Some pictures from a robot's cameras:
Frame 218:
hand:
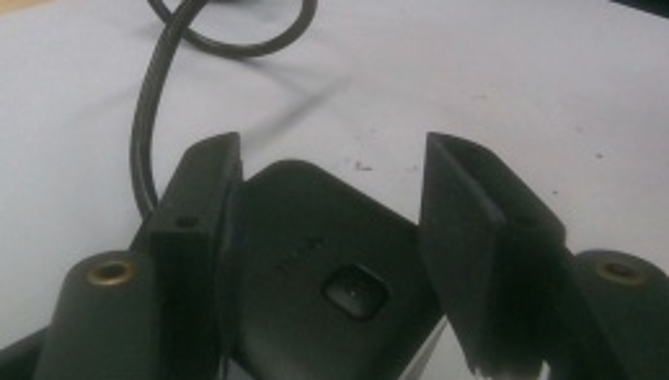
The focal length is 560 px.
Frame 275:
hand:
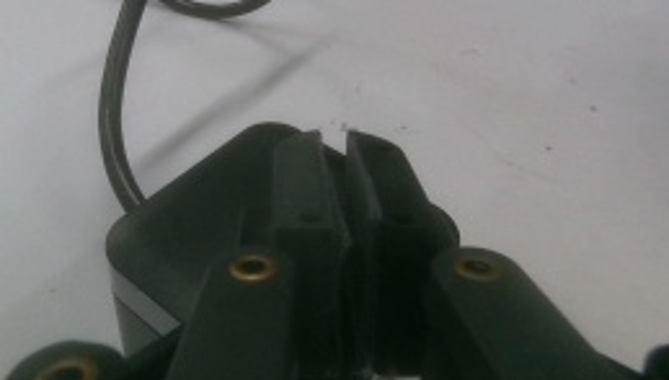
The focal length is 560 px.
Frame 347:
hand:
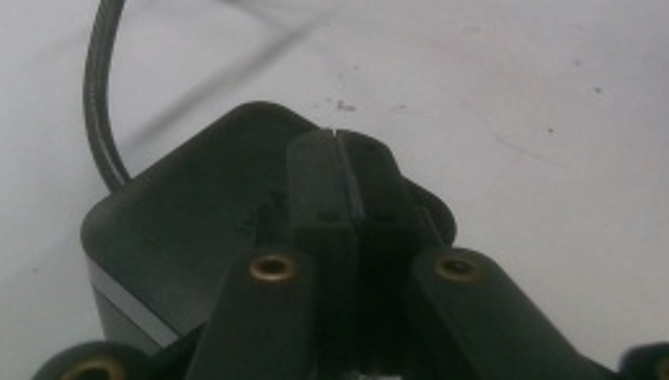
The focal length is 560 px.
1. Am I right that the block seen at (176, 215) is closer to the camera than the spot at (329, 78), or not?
Yes
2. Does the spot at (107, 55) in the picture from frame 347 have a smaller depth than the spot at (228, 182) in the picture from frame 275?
No
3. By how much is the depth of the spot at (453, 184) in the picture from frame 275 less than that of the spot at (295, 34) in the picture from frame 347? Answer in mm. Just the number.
37
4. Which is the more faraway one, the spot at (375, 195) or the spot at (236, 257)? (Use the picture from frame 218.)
spot at (375, 195)
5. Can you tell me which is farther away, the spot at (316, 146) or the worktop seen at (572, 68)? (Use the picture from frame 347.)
worktop seen at (572, 68)
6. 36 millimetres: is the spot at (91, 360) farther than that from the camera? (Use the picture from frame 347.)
Yes
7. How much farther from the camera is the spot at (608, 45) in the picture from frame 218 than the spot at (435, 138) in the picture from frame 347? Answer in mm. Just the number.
166
